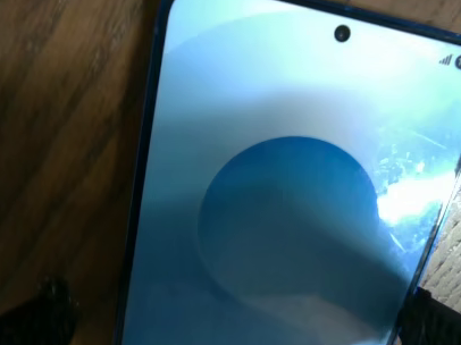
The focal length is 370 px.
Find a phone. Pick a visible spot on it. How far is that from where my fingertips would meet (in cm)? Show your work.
Where the fingertips would meet: pixel (232, 315), depth ≈ 9.5 cm
Phone: pixel (318, 99), depth ≈ 8.6 cm
Forward = object depth - fingertip depth = 8.6 - 9.5 = -0.9 cm
Right of the fingertips ≈ 2.0 cm
Down from the fingertips ≈ -5.4 cm
Total distance = √(forward² + right² + down²) = √((-0.9)² + 2.0² + (-5.4)²) = 5.8 cm
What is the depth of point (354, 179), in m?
0.091
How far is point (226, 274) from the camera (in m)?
0.095
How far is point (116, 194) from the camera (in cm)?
9.2
